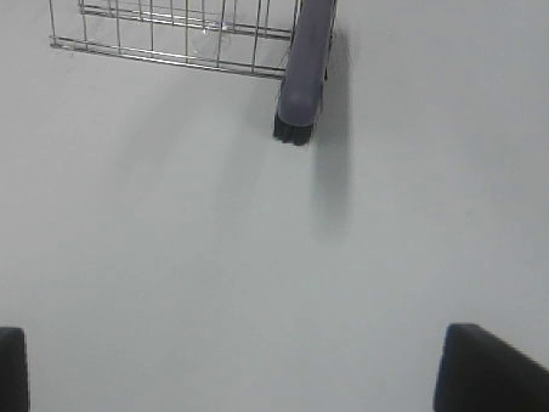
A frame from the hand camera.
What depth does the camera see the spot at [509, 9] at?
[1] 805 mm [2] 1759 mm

[1]

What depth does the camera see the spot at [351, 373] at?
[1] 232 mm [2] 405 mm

[2]

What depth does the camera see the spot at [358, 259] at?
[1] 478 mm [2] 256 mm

[1]

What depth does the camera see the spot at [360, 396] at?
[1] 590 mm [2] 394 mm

[2]

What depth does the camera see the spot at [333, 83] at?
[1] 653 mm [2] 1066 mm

[1]

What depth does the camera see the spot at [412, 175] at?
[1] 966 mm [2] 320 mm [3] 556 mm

[3]

